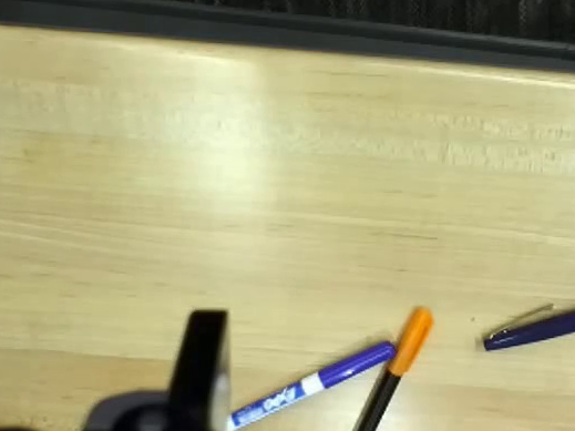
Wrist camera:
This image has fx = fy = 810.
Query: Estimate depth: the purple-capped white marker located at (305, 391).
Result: That's 0.467 m.
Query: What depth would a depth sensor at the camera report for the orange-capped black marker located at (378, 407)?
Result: It's 0.471 m away.
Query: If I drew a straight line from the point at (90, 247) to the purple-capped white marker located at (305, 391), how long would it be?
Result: It comes to 0.148 m.
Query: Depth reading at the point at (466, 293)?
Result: Depth: 0.459 m.
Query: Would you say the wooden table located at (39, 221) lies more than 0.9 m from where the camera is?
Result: no
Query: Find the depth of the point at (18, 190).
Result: Roughly 0.454 m from the viewpoint.
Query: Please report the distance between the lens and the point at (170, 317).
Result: The depth is 0.468 m.
